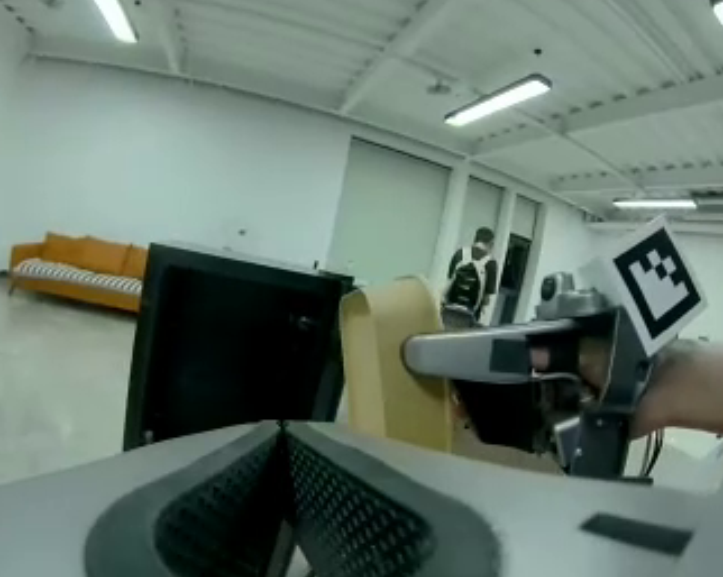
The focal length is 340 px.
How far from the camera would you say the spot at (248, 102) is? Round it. 3.54 meters
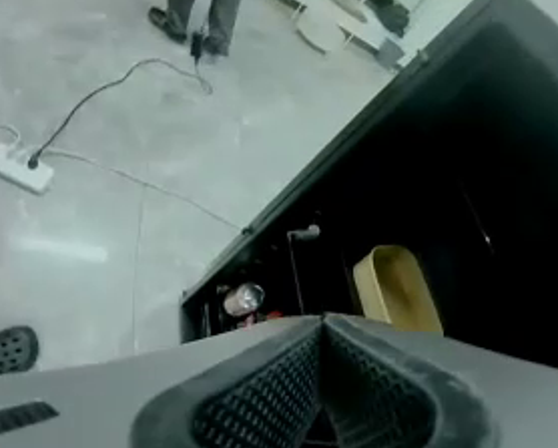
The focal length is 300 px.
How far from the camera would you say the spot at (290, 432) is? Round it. 0.10 meters
